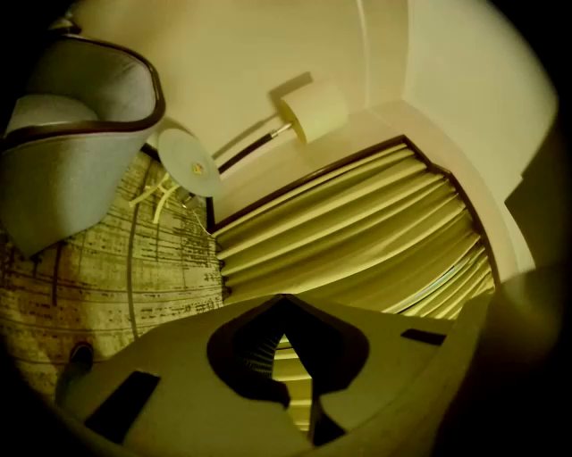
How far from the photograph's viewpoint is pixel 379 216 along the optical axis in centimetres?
91.0

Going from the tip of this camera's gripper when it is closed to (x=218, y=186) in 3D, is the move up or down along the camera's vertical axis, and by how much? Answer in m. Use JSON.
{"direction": "up", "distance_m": 0.332}

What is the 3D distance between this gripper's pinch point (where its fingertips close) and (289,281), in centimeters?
95.6

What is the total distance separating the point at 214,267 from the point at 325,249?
105.7cm

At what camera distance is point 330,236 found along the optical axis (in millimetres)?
1010

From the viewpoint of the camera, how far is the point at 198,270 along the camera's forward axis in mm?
1038

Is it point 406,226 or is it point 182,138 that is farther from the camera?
point 406,226

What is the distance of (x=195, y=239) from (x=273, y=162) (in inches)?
42.73

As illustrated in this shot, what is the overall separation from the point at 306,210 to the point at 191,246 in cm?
106.5

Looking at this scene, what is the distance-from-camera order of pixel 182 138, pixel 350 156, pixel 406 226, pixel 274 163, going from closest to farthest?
pixel 182 138 → pixel 406 226 → pixel 350 156 → pixel 274 163

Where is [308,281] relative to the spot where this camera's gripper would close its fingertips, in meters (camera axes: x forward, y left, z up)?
(0.818, -0.168, -0.353)

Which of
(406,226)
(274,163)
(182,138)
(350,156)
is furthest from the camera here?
(274,163)

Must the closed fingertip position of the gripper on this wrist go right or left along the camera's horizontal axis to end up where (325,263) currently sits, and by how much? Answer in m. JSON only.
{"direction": "right", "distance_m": 0.297}

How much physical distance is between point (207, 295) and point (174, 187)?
90.5 centimetres

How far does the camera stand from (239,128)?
3.252 feet

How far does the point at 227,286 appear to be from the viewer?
1221 mm

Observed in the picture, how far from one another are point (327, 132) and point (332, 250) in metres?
0.947

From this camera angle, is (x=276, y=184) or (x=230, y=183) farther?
(x=230, y=183)

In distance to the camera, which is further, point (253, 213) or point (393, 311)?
point (253, 213)

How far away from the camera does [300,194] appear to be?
113.7cm

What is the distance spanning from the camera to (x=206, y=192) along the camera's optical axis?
2.423 ft

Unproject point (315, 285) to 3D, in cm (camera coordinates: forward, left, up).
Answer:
(92.2, -22.2, -43.4)

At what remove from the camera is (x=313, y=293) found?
3.250 ft

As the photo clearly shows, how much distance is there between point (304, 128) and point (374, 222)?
2.849 feet

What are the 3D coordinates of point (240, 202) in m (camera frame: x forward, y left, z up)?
(1.293, 0.434, 0.236)

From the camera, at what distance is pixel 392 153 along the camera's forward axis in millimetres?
935

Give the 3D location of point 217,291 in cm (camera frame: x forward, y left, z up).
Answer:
(111.3, 62.5, -61.6)
